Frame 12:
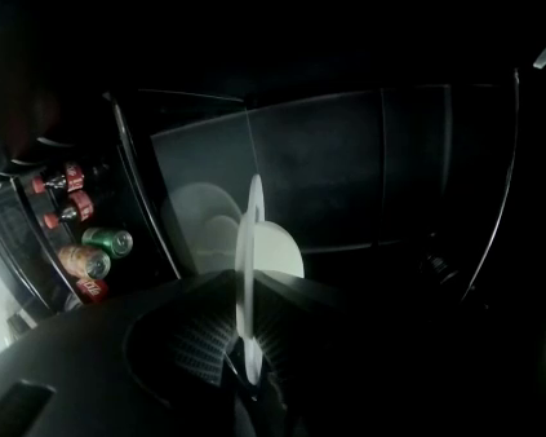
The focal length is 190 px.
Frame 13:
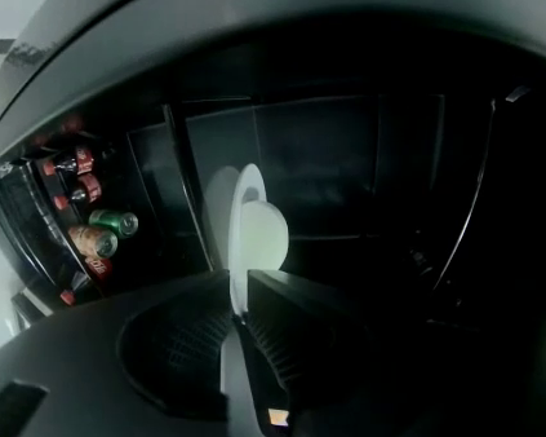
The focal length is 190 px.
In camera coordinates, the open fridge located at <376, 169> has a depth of 30.9 cm.
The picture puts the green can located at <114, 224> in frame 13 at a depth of 31.7 cm.
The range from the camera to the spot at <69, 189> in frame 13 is 25.8 cm.
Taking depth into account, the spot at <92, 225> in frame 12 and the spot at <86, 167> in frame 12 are 12.0 cm apart.
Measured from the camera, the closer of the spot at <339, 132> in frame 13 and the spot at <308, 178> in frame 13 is the spot at <339, 132> in frame 13.
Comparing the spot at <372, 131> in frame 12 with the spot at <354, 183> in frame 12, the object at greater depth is the spot at <354, 183> in frame 12.
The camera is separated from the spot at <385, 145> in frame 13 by 28.8 cm.
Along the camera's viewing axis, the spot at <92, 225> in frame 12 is 29.8 cm out.
